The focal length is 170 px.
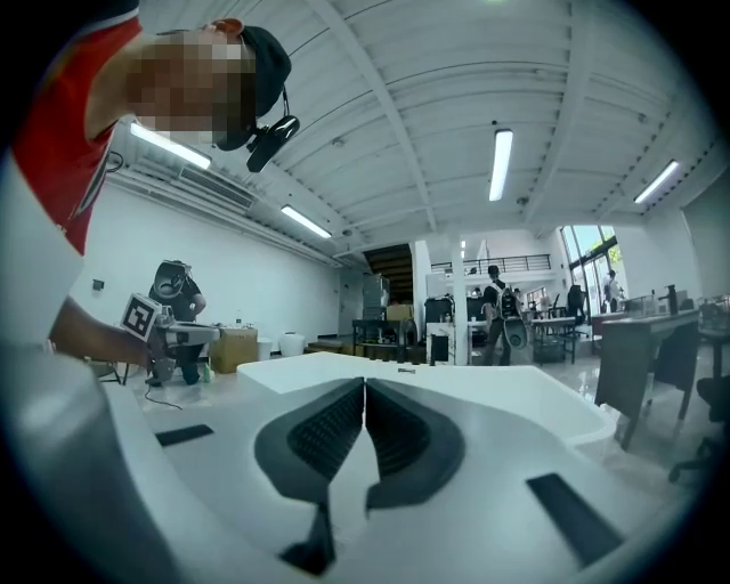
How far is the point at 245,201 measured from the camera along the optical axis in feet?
7.679

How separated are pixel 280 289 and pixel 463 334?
4.070 meters

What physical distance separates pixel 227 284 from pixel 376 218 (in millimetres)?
3173

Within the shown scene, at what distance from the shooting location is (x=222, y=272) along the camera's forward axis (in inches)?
107.78

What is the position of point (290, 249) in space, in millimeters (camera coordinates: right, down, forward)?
(-1928, -1075, 4019)

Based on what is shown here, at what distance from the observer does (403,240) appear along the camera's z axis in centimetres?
378.1

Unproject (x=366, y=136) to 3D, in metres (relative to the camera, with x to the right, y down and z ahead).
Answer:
(-0.009, -1.828, 1.608)

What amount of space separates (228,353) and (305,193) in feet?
8.905

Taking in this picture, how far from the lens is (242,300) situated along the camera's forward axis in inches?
121.39

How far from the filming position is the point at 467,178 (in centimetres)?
211.2

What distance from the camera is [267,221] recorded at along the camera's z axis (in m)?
3.331

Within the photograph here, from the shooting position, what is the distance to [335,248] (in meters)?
4.636

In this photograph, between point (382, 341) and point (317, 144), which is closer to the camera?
point (317, 144)

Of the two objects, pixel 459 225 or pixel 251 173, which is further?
pixel 459 225

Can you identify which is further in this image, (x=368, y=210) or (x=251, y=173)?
(x=368, y=210)

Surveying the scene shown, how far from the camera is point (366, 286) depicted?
4330 millimetres

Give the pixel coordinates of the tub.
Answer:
(456, 387)

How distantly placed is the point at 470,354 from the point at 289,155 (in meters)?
4.145
